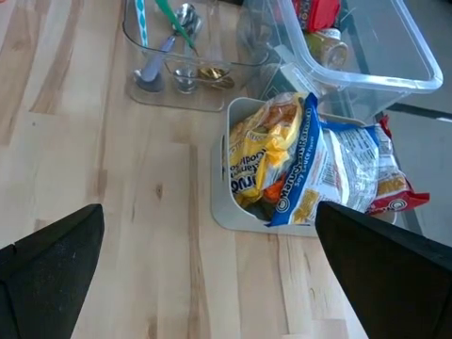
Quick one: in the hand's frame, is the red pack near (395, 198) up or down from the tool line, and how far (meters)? The gripper should go 0.085 m down.
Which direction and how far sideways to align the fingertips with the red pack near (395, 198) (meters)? It's 0.205 m right.
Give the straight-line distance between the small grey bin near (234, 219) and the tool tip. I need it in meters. The gap is 0.229 m.
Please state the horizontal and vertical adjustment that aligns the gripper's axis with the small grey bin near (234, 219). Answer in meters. It's 0.039 m right and 0.113 m down.
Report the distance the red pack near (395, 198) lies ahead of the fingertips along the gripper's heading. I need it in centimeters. Around 19.0 cm forward.
